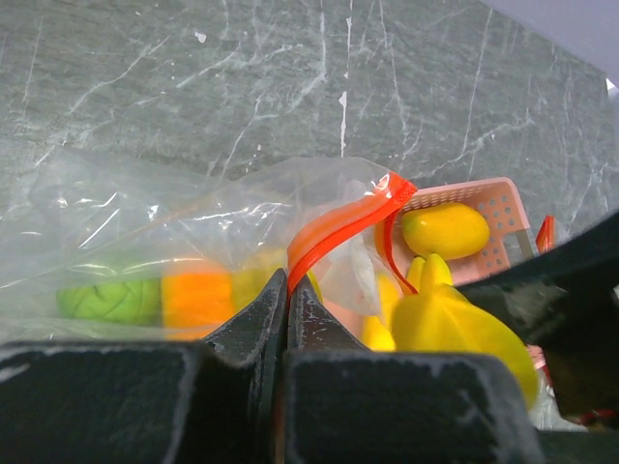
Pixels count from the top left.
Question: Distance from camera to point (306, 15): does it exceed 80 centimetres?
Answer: Nope

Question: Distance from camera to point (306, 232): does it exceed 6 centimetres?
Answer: Yep

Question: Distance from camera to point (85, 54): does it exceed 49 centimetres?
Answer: Nope

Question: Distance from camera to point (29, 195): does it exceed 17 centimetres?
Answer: Yep

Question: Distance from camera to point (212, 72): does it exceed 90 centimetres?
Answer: Nope

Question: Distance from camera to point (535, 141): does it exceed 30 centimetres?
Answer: Yep

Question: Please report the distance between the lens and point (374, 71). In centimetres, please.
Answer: 50.0 centimetres

